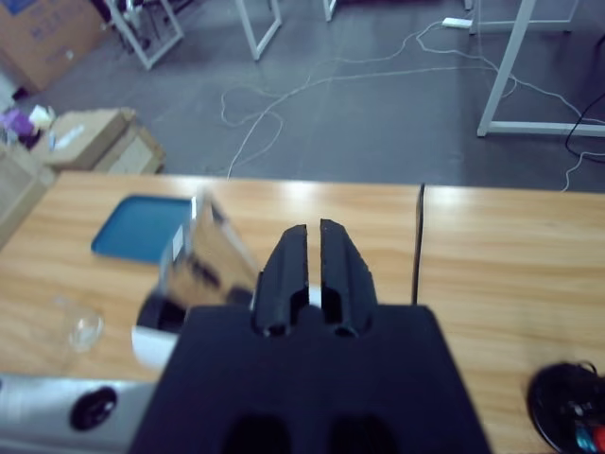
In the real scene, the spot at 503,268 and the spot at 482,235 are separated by 0.07 m, point to point.
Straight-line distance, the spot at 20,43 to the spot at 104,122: 3.53 m.
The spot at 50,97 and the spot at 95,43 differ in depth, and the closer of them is the spot at 50,97.
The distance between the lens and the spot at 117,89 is 3.01 m.
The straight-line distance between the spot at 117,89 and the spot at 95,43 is 1.68 m.
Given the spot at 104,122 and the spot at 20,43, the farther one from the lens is the spot at 20,43.
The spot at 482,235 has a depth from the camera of 0.49 m.
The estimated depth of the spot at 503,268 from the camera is 0.45 m.
